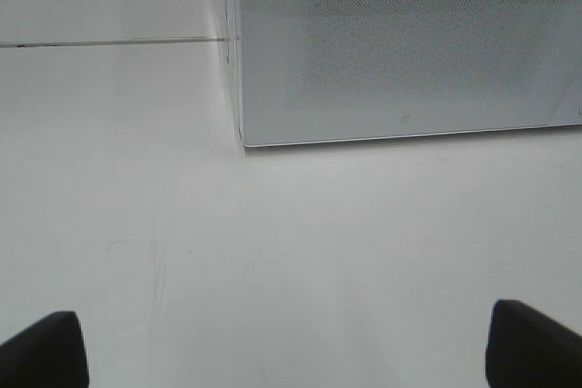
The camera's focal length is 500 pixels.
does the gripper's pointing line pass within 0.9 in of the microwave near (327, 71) no
